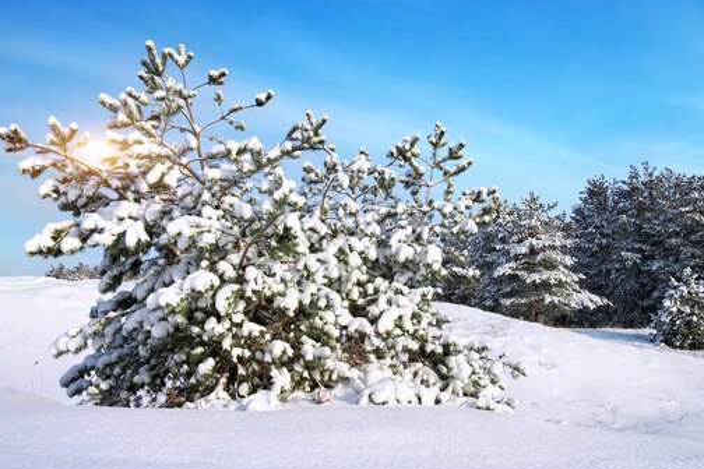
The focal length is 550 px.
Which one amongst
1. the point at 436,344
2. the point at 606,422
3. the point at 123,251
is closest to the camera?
the point at 123,251

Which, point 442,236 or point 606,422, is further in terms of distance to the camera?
point 606,422

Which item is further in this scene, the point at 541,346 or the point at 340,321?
the point at 541,346

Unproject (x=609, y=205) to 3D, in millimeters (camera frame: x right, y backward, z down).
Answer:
(18267, -39014, -2028)

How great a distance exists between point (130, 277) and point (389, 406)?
2742mm

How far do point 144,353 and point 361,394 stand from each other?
1.91m

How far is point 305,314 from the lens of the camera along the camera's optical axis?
4.90m

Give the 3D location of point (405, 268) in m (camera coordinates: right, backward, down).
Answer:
(0.56, -5.78, 0.36)

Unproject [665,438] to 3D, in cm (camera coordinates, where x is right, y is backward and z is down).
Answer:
(203, -357, 133)

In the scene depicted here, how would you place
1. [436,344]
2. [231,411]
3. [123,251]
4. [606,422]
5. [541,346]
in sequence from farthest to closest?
[541,346] → [606,422] → [436,344] → [123,251] → [231,411]

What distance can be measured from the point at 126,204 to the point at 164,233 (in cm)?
39

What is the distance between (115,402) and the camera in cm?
527

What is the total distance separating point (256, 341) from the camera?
4800 millimetres

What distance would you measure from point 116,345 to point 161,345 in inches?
35.7

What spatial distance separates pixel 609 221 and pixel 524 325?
25.4 metres

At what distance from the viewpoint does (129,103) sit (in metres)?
4.57

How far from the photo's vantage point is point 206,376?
4.55 m

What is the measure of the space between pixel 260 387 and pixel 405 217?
250 centimetres

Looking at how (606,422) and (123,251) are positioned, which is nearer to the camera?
(123,251)

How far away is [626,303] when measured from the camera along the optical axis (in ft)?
116

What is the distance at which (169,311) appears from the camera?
4223 millimetres

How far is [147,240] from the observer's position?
14.1ft

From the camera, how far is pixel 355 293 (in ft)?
17.2
